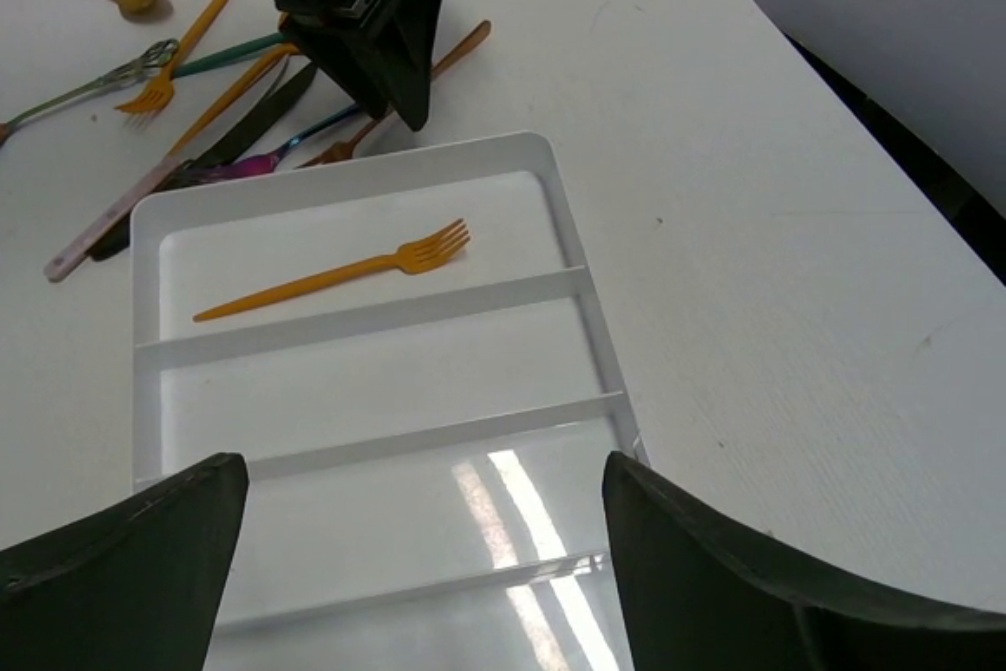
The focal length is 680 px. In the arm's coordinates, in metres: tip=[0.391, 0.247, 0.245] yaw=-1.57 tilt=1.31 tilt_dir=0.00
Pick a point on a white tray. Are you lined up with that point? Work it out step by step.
White tray: at (418, 645)
Spot straight below the gripper: (445, 606)
Offset right in the image ≈ -0.013 m
Offset up in the image ≈ -0.020 m
Image right, in the arm's axes = (cos(yaw), sin(yaw)) = (cos(-1.57), sin(-1.57)) = (0.001, -1.000)
Image up, in the arm's axes = (-sin(yaw), cos(yaw)) = (1.000, 0.001)
Move = offset right × image right + offset up × image up = -0.013 × (0.001, -1.000) + (-0.020) × (1.000, 0.001) = (-0.020, 0.013) m
Target = tip + move = (0.391, 0.247) + (-0.020, 0.013) = (0.371, 0.260) m
Distance to move = √((-0.020)² + 0.013²) = 0.024 m
Lined up (within 0.02 m)? 0.024 ≥ 0.02, so no
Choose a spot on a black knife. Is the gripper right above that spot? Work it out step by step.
Black knife: at (271, 108)
Spot straight below the gripper: (445, 606)
Offset right in the image ≈ -0.128 m
Offset up in the image ≈ 0.342 m
Image right, in the arm's axes = (cos(yaw), sin(yaw)) = (cos(-1.57), sin(-1.57)) = (0.001, -1.000)
Image up, in the arm's axes = (-sin(yaw), cos(yaw)) = (1.000, 0.001)
Move = offset right × image right + offset up × image up = -0.128 × (0.001, -1.000) + 0.342 × (1.000, 0.001) = (0.342, 0.128) m
Target = tip + move = (0.391, 0.247) + (0.342, 0.128) = (0.733, 0.375) m
Distance to move = √(0.342² + 0.128²) = 0.365 m
Lined up (within 0.02 m)? 0.365 ≥ 0.02, so no
